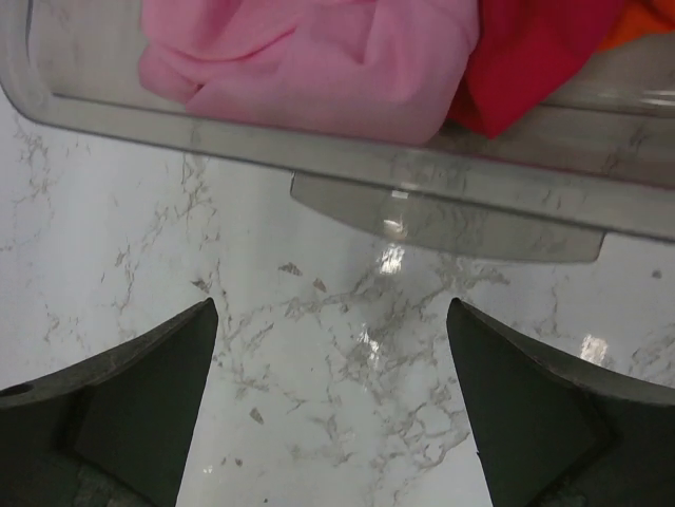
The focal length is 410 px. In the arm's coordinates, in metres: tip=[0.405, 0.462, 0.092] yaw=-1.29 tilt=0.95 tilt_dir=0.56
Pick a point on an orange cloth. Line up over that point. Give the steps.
Orange cloth: at (643, 18)
Going straight down, the gripper lands at: (381, 298)
Gap right in the picture ≈ 0.111 m
Gap up in the picture ≈ 0.110 m
Picture right, in the arm's axes = (cos(yaw), sin(yaw)) = (cos(-1.29), sin(-1.29)) = (0.277, -0.961)
Picture up, in the arm's axes = (-sin(yaw), cos(yaw)) = (0.961, 0.277)
Move = gap right · picture right + gap up · picture up = 0.111 · (0.277, -0.961) + 0.110 · (0.961, 0.277) = (0.136, -0.076) m
New position = tip + move = (0.405, 0.462) + (0.136, -0.076) = (0.541, 0.386) m
Distance to move = √(0.136² + (-0.076)²) = 0.156 m
Lined up before moving (within 0.02 m)? 0.156 ≥ 0.02, so no
